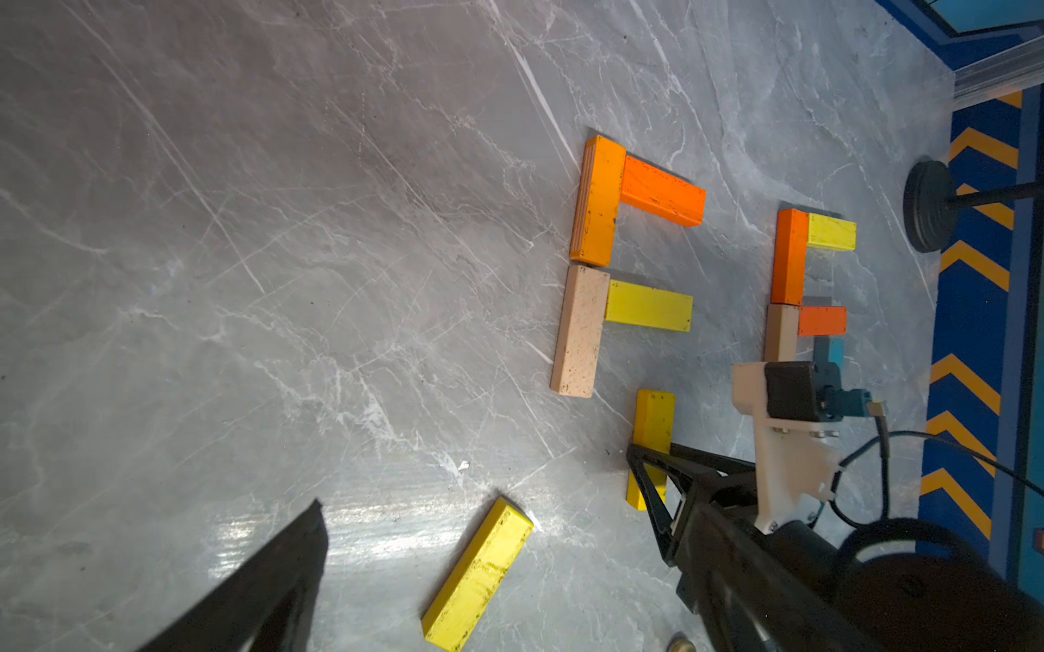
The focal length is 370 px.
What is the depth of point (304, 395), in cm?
20.8
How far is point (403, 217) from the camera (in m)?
0.227
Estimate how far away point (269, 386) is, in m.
0.201
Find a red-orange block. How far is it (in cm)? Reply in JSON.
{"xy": [662, 192], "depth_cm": 29.3}
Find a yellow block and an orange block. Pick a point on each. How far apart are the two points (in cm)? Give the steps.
Yellow block: pixel (648, 304), depth: about 29.0 cm
Orange block: pixel (598, 200), depth: about 26.9 cm
Gap in the image plane: about 8.4 cm
Depth gap = 29.0 - 26.9 = 2.1 cm
Straight-line distance = sqrt(gap in the image plane^2 + depth gap^2) = sqrt(8.4^2 + 2.1^2) = 8.7 cm
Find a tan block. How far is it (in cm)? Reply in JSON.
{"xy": [579, 330], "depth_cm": 26.5}
